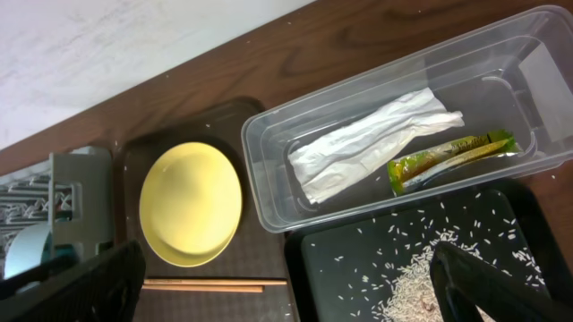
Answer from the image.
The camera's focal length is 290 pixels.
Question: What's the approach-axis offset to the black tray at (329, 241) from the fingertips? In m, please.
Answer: Roughly 0.228 m ahead of the tips.

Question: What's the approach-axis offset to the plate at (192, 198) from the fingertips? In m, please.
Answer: Roughly 0.319 m ahead of the tips.

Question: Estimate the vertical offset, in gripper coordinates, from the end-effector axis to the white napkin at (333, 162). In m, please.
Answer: The gripper should go 0.088 m down.

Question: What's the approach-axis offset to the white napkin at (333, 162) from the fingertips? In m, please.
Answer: Roughly 0.269 m ahead of the tips.

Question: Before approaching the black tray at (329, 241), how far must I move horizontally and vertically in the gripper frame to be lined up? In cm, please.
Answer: Move the gripper 5.7 cm right and 18.2 cm down.

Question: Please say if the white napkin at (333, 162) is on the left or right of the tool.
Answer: The white napkin at (333, 162)? right.

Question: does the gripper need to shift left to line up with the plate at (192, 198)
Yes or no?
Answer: Yes.

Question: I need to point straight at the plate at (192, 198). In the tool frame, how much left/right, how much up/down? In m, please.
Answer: The in-plane displacement from the gripper axis to the plate at (192, 198) amounts to 0.147 m left and 0.174 m down.

